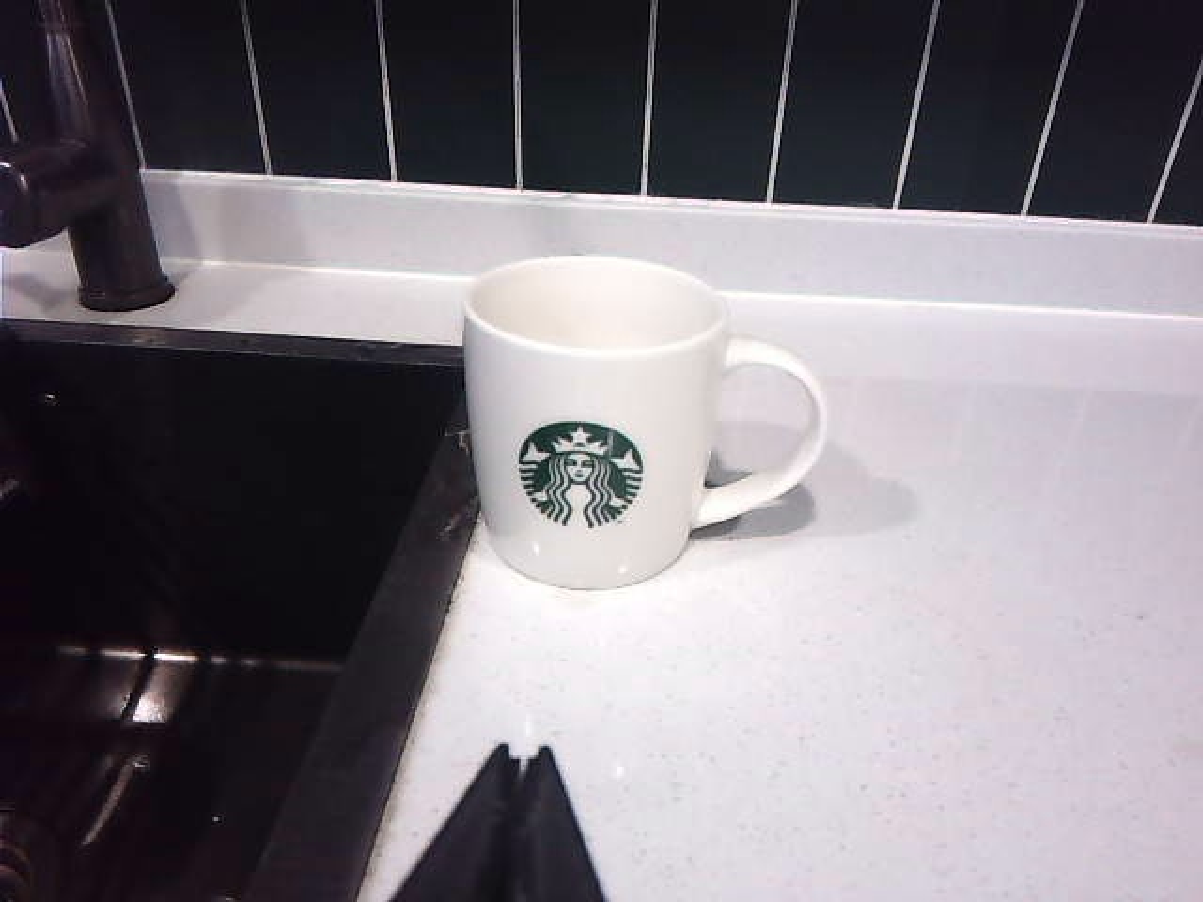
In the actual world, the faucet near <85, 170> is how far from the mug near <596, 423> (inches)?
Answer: 13.7 inches
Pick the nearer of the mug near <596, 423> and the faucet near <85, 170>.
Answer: the mug
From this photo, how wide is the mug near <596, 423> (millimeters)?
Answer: 118 millimeters
